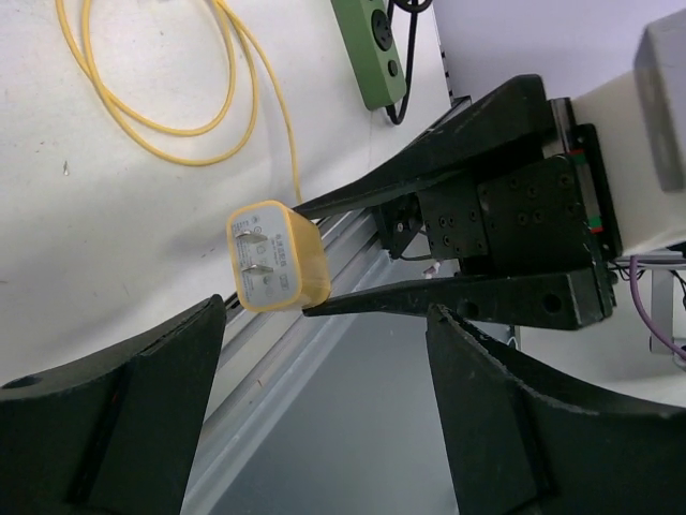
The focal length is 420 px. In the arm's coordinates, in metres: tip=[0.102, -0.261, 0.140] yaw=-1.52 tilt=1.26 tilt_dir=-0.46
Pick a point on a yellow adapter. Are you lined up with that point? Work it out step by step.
Yellow adapter: pixel (274, 244)
Spot straight below the gripper: (273, 309)
Gap right in the image ≈ -0.002 m
Gap up in the image ≈ 0.025 m
Image right, in the arm's axes = (cos(yaw), sin(yaw)) = (cos(-1.52), sin(-1.52)) = (0.051, -0.999)
Image up, in the arm's axes = (-sin(yaw), cos(yaw)) = (0.999, 0.051)
Move = gap right × image right + gap up × image up = -0.002 × (0.051, -0.999) + 0.025 × (0.999, 0.051) = (0.025, 0.003) m
Target = tip + move = (0.102, -0.261) + (0.025, 0.003) = (0.127, -0.258) m
Distance to move = √(0.025² + 0.003²) = 0.025 m
Lined up (within 0.02 m)? 0.025 ≥ 0.02, so no
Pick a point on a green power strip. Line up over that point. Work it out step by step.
Green power strip: pixel (362, 20)
Spot straight below the gripper: (273, 309)
Gap right in the image ≈ 0.178 m
Gap up in the image ≈ 0.254 m
Image right, in the arm's axes = (cos(yaw), sin(yaw)) = (cos(-1.52), sin(-1.52)) = (0.051, -0.999)
Image up, in the arm's axes = (-sin(yaw), cos(yaw)) = (0.999, 0.051)
Move = gap right × image right + gap up × image up = 0.178 × (0.051, -0.999) + 0.254 × (0.999, 0.051) = (0.263, -0.165) m
Target = tip + move = (0.102, -0.261) + (0.263, -0.165) = (0.365, -0.426) m
Distance to move = √(0.263² + (-0.165)²) = 0.310 m
Lined up already (within 0.02 m)? 0.310 ≥ 0.02, so no
